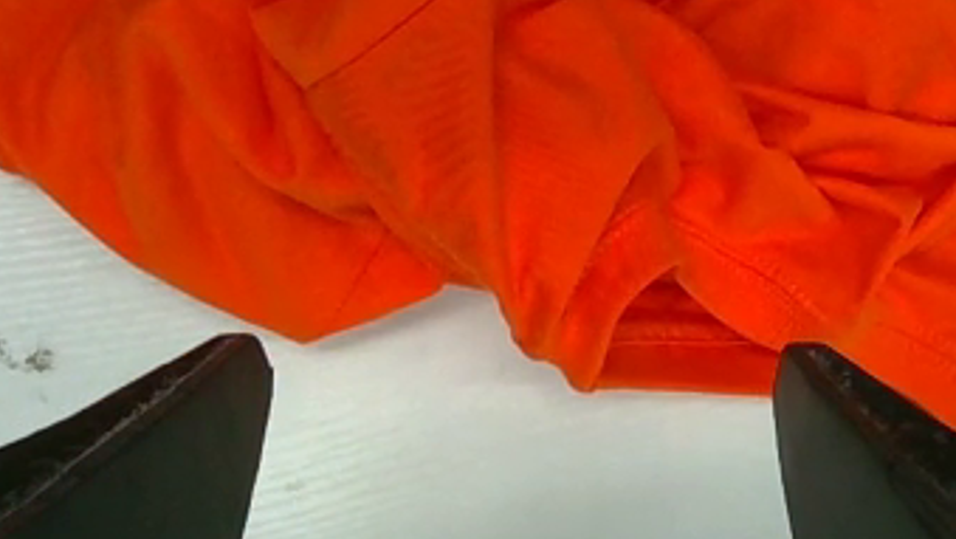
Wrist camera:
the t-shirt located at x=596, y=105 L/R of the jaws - Right
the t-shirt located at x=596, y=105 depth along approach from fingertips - 4.8 in
